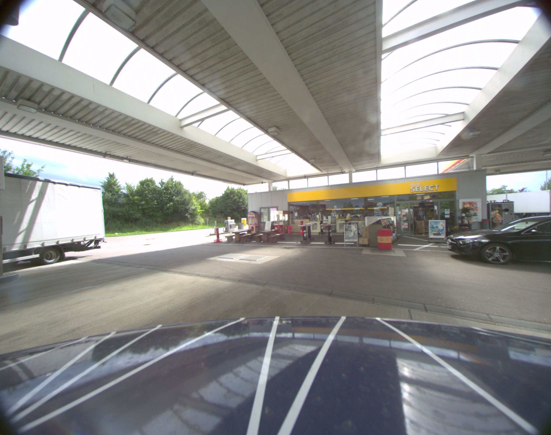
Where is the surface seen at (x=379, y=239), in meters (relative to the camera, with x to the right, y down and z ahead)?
(4.67, 0.99, 8.71)

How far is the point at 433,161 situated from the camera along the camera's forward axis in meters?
12.8

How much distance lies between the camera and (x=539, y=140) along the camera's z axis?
9293 millimetres

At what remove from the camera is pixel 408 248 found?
940 cm

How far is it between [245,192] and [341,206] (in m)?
27.8

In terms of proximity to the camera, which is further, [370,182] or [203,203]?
[203,203]

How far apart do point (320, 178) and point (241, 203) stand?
96.4 ft

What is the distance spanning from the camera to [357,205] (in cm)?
2235

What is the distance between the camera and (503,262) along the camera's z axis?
5.86 m

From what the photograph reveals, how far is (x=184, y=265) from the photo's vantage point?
763 centimetres

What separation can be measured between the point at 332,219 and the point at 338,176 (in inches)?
138

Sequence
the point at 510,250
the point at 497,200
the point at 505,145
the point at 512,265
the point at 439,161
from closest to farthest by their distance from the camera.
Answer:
the point at 510,250 → the point at 512,265 → the point at 505,145 → the point at 439,161 → the point at 497,200

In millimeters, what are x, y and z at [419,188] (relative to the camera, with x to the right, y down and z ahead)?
(9426, -1895, 12782)

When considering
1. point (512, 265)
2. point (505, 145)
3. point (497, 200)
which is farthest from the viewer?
point (497, 200)

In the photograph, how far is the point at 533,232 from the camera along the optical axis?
5526 mm

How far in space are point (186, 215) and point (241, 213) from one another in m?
14.1

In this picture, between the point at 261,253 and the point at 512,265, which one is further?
the point at 261,253

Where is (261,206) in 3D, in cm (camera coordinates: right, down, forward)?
(-136, -104, 1877)

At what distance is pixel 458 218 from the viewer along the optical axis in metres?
11.9

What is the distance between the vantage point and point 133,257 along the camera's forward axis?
10.2 m

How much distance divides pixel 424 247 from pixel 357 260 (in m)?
4.74

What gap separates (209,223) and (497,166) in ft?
121
